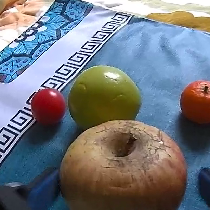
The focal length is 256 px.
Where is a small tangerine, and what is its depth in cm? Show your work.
Location: (202, 101)
Edges: (202, 79), (202, 124)
Apparent size = 124 − 79 = 45 px
Real size ≈ 3.7 cm
Depth = focal length × real size / apparent size = 256 × 3.7 / 45 = 21.0 cm
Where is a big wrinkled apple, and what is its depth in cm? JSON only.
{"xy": [123, 186], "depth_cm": 10.4}
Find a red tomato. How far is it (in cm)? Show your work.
Location: (48, 106)
Edges: (48, 88), (48, 125)
Apparent size = 125 − 88 = 37 px
Real size ≈ 3.2 cm
Depth = focal length × real size / apparent size = 256 × 3.2 / 37 = 22.1 cm
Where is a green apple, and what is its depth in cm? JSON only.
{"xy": [104, 100], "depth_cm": 18.3}
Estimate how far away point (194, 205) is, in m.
0.165
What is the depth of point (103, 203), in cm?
10.5
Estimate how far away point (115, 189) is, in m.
0.104
